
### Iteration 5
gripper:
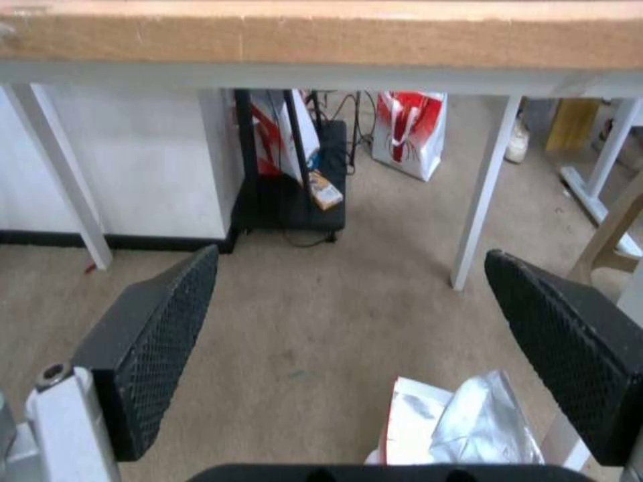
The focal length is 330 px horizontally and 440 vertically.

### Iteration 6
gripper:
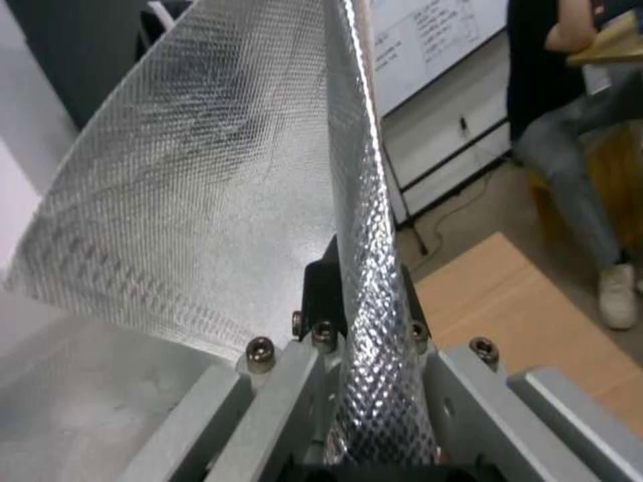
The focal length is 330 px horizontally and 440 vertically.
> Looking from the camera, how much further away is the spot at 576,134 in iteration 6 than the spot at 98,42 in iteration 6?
22.2 inches

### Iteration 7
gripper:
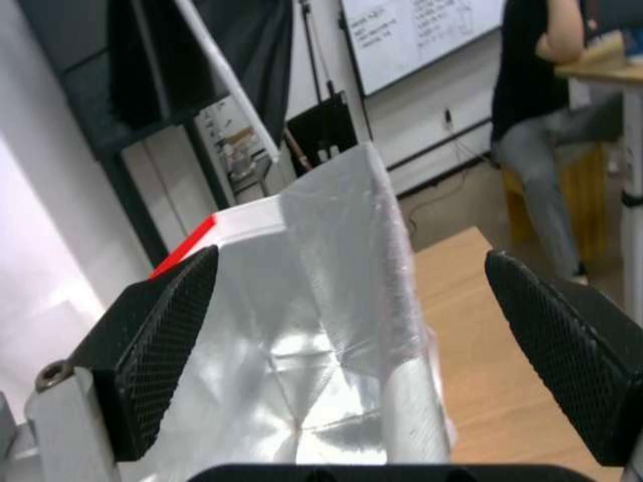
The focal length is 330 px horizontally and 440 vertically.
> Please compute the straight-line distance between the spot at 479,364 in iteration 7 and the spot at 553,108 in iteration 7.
52.1 inches
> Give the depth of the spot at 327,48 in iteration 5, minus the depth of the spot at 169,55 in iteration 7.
-31.3 inches
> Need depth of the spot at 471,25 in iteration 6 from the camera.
86.0 inches
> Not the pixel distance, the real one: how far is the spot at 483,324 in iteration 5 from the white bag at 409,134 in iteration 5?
27.2 inches
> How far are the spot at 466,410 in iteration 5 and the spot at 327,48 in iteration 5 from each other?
19.4 inches
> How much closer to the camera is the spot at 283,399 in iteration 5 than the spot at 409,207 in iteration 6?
76.9 inches
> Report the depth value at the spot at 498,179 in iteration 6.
101.1 inches
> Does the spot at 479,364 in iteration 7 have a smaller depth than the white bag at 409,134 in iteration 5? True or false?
true
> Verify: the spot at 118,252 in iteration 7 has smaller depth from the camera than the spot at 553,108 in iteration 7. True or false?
true
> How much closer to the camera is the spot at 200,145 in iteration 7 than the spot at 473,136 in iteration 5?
19.5 inches
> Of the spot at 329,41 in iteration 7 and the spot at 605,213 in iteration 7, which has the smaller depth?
the spot at 605,213 in iteration 7
